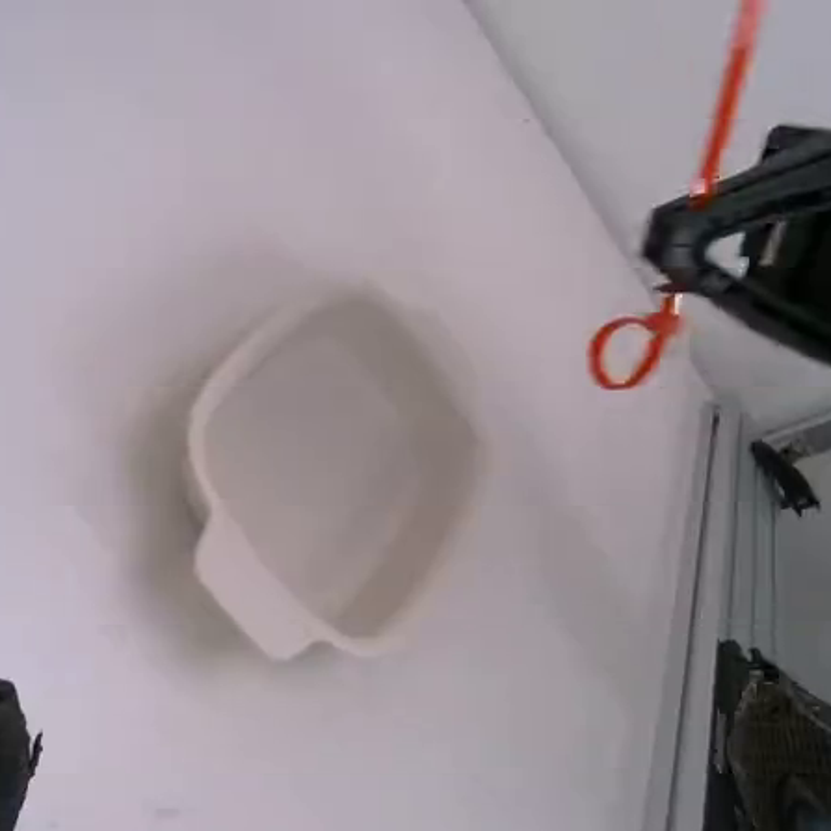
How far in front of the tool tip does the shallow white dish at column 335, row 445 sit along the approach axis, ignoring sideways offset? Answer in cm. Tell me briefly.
28.2 cm or so.

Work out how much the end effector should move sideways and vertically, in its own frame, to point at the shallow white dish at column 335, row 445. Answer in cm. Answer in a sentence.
Move 2.3 cm to the left and 9.5 cm down.

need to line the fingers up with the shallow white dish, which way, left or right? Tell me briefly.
Left for the shallow white dish.

